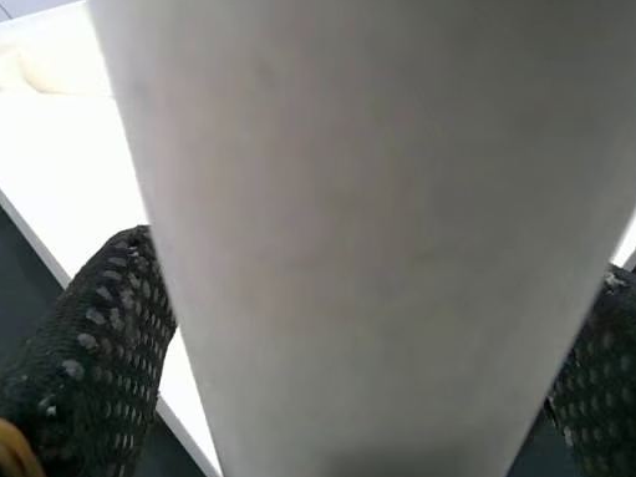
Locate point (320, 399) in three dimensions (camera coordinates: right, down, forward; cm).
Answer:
(0.0, 1.8, 5.6)

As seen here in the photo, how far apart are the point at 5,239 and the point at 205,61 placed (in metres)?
0.278

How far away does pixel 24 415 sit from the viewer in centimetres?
5.3

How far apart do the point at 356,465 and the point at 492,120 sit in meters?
0.043

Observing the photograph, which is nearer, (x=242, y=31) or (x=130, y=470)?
(x=242, y=31)

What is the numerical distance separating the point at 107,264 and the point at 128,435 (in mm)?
24

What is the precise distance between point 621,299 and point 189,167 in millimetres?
62

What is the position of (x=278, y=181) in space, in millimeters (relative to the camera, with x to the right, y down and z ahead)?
(-4, -5, 47)

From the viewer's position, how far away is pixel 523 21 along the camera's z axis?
3.9 cm

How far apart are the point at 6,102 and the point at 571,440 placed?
1.310ft

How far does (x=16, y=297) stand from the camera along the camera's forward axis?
0.236 meters

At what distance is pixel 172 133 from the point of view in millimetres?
50

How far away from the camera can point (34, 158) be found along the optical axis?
0.287 meters

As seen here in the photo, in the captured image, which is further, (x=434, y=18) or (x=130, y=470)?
(x=130, y=470)

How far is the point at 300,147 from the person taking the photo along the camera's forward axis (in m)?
0.045

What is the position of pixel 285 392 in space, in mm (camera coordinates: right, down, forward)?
(-4, 17, 57)

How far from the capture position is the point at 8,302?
0.233m

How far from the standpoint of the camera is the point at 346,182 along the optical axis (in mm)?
45

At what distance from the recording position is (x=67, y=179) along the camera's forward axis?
0.271 m

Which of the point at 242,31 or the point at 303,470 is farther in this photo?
the point at 303,470

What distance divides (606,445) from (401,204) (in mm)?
50
